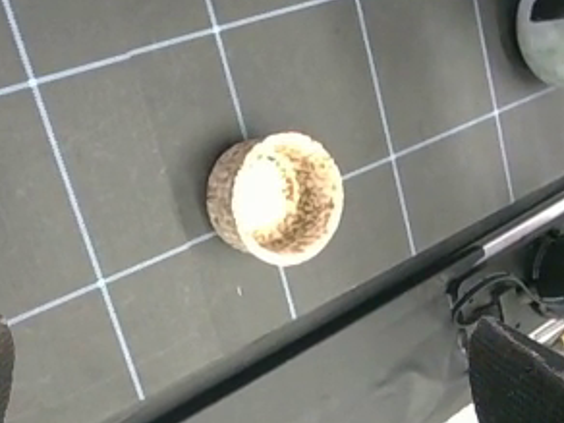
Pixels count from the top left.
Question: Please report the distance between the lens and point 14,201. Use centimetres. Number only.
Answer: 37.1

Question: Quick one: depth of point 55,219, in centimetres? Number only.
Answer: 38.3

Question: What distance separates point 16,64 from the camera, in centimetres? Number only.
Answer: 36.8

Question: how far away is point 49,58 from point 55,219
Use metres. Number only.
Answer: 0.080

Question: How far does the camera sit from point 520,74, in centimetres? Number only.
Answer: 57.3

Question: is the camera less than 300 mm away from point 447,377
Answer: no

